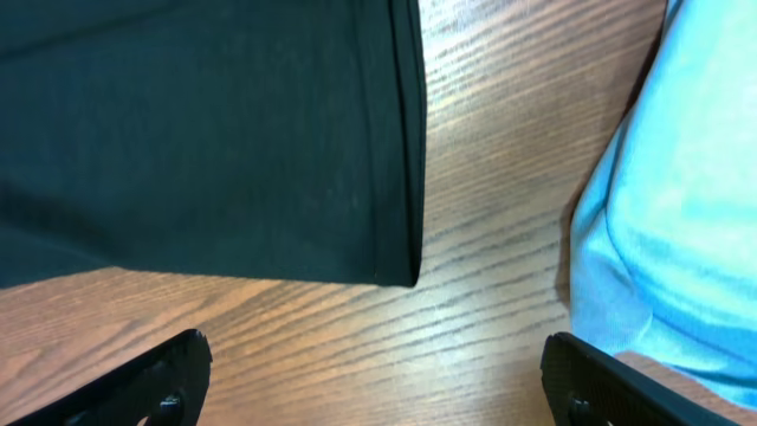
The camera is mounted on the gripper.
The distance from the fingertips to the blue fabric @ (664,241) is 15.2 cm.
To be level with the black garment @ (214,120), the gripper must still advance 14.0 cm.
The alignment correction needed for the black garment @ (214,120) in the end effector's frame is 8.9 cm to the left and 2.9 cm up.
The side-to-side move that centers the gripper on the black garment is 8.9 cm to the left.
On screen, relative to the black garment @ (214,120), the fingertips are lower.
